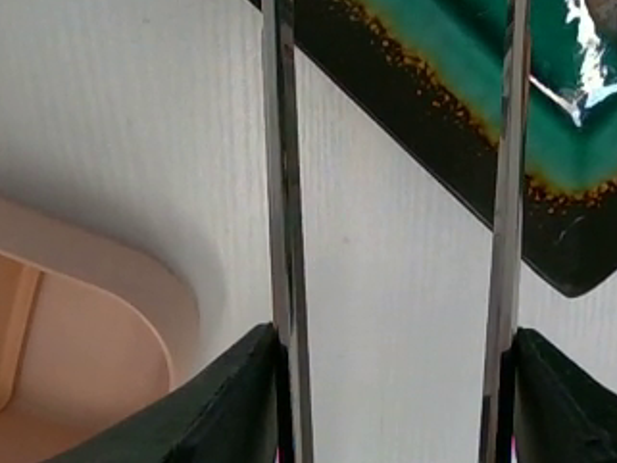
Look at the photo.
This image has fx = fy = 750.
What is the depth value of the surface at [245, 70]?
=> 283 mm
What distance is the surface at [87, 341] from the camera at?
=> 333 mm
I'd like the distance from the camera to the surface at [564, 164].
=> 259 mm
In terms of distance to the camera, which is greater: the surface at [606, 279] or the surface at [441, 392]?
=> The surface at [441, 392]
